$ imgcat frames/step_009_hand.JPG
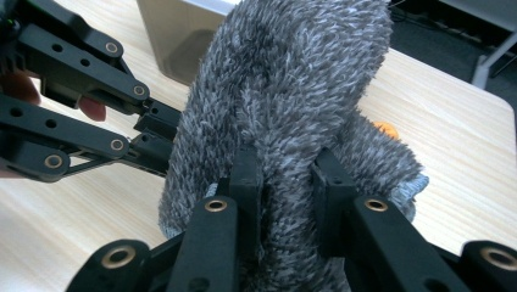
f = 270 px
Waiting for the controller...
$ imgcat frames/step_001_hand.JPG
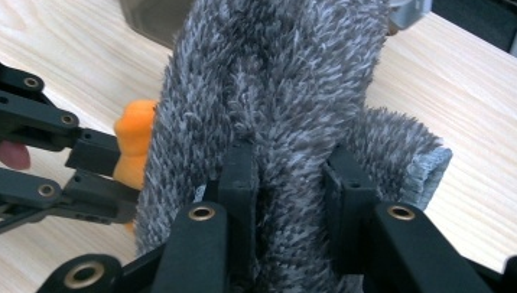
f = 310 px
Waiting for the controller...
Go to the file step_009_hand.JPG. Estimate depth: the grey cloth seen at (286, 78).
Approx. 3.4in
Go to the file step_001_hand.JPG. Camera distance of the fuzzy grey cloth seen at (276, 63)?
Approx. 3.5in
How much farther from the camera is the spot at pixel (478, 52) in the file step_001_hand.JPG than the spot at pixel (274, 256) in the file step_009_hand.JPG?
12.0in
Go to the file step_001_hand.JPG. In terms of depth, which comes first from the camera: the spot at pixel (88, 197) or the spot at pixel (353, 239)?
The spot at pixel (353, 239)
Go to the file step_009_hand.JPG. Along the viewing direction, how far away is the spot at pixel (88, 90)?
Approx. 4.8in
